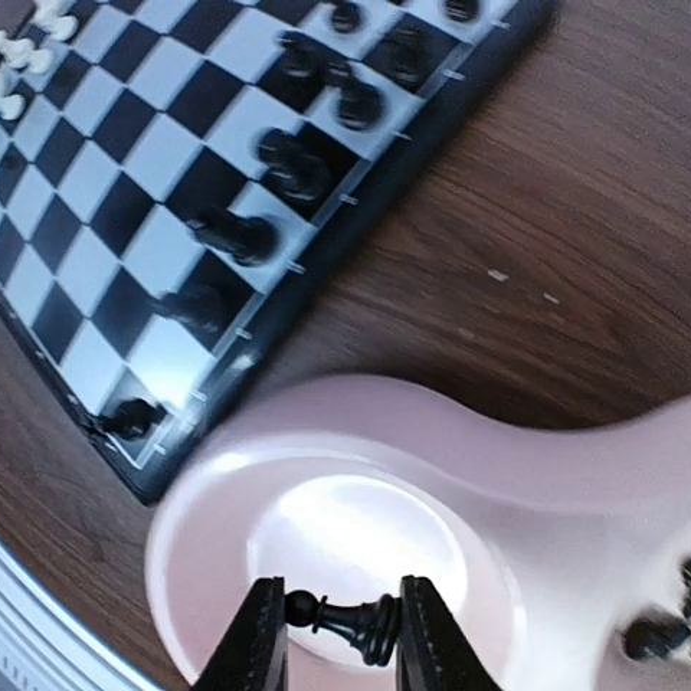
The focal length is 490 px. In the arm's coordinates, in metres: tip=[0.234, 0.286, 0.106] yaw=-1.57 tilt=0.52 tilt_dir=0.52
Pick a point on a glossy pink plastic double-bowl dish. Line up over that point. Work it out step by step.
Glossy pink plastic double-bowl dish: pixel (344, 485)
Where the gripper would land: (341, 603)
Offset right in the picture ≈ -0.022 m
Offset up in the picture ≈ 0.004 m
Picture right, in the arm's axes = (cos(yaw), sin(yaw)) = (cos(-1.57), sin(-1.57)) = (0.001, -1.000)
Picture up, in the arm's axes = (-sin(yaw), cos(yaw)) = (1.000, 0.001)
Move = offset right × picture right + offset up × picture up = -0.022 × (0.001, -1.000) + 0.004 × (1.000, 0.001) = (0.004, 0.022) m
Target = tip + move = (0.234, 0.286) + (0.004, 0.022) = (0.238, 0.308) m
Length of the move = √(0.004² + 0.022²) = 0.022 m
Lined up already (within 0.02 m)? 0.022 ≥ 0.02, so no
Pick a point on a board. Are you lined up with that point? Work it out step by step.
Board: pixel (136, 136)
Where the gripper would land: (341, 603)
Offset right in the picture ≈ -0.115 m
Offset up in the picture ≈ 0.154 m
Picture right, in the arm's axes = (cos(yaw), sin(yaw)) = (cos(-1.57), sin(-1.57)) = (0.001, -1.000)
Picture up, in the arm's axes = (-sin(yaw), cos(yaw)) = (1.000, 0.001)
Move = offset right × picture right + offset up × picture up = -0.115 × (0.001, -1.000) + 0.154 × (1.000, 0.001) = (0.154, 0.115) m
Target = tip + move = (0.234, 0.286) + (0.154, 0.115) = (0.388, 0.401) m
Length of the move = √(0.154² + 0.115²) = 0.192 m
Lined up (within 0.02 m)? 0.192 ≥ 0.02, so no
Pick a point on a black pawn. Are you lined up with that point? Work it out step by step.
Black pawn: pixel (360, 107)
Where the gripper would land: (341, 603)
Offset right in the picture ≈ -0.009 m (measured parallel to the ground, though from here the point appears right of the landing spot)
Offset up in the picture ≈ 0.142 m
Picture right, in the arm's axes = (cos(yaw), sin(yaw)) = (cos(-1.57), sin(-1.57)) = (0.001, -1.000)
Picture up, in the arm's axes = (-sin(yaw), cos(yaw)) = (1.000, 0.001)
Move = offset right × picture right + offset up × picture up = -0.009 × (0.001, -1.000) + 0.142 × (1.000, 0.001) = (0.142, 0.009) m
Target = tip + move = (0.234, 0.286) + (0.142, 0.009) = (0.376, 0.295) m
Length of the move = √(0.142² + 0.009²) = 0.142 m
Lined up (within 0.02 m)? 0.142 ≥ 0.02, so no
